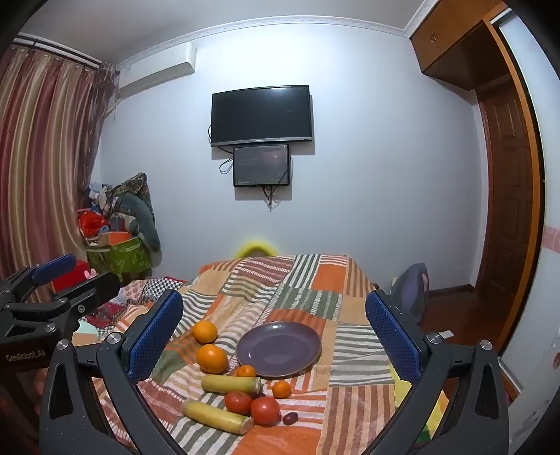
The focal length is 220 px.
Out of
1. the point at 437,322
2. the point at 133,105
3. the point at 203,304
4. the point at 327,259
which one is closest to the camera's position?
the point at 203,304

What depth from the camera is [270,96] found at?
1321 millimetres

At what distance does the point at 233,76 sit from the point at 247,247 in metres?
1.379

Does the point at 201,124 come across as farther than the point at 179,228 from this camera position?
No

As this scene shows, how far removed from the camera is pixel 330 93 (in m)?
1.328

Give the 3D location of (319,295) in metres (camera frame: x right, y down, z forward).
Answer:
(0.146, 0.204, 0.671)

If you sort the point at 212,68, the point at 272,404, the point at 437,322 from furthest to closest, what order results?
the point at 212,68 > the point at 437,322 > the point at 272,404

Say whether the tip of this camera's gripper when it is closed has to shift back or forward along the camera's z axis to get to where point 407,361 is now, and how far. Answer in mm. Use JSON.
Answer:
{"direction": "back", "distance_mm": 63}

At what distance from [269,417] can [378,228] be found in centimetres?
150.7

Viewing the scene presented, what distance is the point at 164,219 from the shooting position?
1.653 metres

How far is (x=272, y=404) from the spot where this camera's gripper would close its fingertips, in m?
0.264

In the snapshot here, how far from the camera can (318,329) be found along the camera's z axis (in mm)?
520

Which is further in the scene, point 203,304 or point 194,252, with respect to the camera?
point 194,252

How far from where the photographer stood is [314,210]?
1516 mm

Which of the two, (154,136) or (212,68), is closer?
(212,68)

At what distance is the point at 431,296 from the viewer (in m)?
1.534

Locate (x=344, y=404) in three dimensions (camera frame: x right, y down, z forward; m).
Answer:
(0.120, 0.293, 0.268)

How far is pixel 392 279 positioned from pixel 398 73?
1.740 m

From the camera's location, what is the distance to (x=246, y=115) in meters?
1.364

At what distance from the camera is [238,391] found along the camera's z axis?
29.0 centimetres

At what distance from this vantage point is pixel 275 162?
4.601 ft

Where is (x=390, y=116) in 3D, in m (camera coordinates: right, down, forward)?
(0.886, -0.882, 1.304)

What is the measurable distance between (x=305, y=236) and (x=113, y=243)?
143.6 centimetres

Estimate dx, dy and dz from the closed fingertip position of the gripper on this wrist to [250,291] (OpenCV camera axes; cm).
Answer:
(-8.1, 16.2, 58.1)

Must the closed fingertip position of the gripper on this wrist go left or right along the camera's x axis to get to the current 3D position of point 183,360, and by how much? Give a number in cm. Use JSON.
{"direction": "left", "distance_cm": 20.7}

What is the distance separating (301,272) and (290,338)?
1.188 ft

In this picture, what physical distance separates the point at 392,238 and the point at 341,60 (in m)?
1.471
